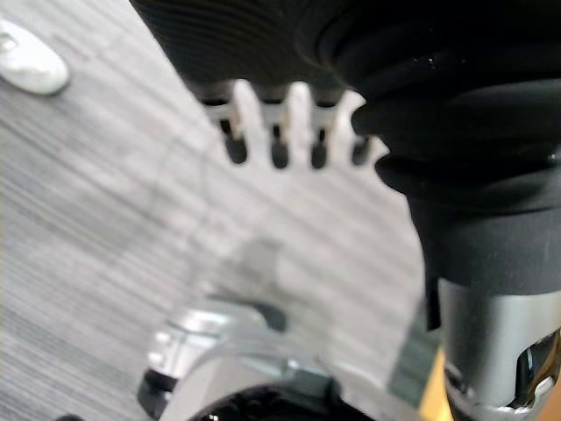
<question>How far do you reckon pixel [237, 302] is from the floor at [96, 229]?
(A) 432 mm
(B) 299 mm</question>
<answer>(B)</answer>
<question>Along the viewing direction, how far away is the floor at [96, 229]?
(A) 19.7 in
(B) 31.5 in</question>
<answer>(A)</answer>
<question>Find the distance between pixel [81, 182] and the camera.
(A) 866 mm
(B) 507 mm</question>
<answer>(B)</answer>
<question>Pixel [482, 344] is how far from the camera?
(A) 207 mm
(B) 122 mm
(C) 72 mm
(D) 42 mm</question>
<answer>(C)</answer>
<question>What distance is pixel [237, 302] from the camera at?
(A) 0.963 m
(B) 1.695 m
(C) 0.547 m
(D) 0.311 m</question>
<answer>(C)</answer>
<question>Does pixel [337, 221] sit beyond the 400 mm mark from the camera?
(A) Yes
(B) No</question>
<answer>(A)</answer>
